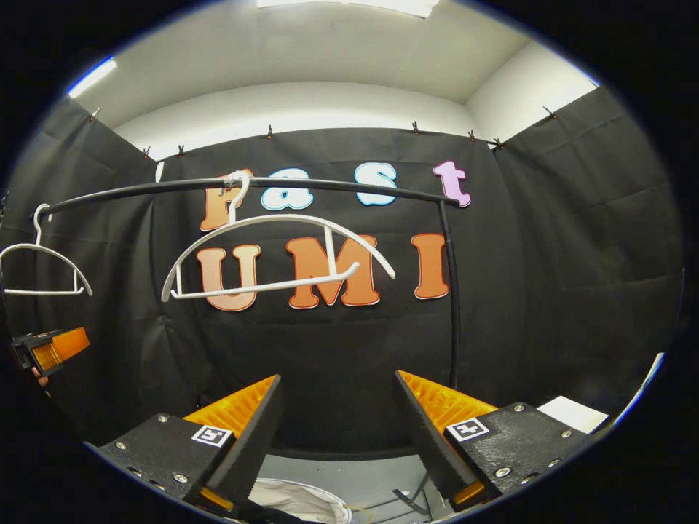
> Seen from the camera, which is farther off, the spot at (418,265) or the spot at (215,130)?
the spot at (215,130)
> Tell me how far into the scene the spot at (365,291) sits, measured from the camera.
964 millimeters
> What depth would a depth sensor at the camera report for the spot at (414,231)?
991 millimeters
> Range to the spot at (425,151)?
1041 millimeters
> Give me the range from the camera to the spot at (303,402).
872 millimeters
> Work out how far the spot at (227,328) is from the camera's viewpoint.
949 millimeters
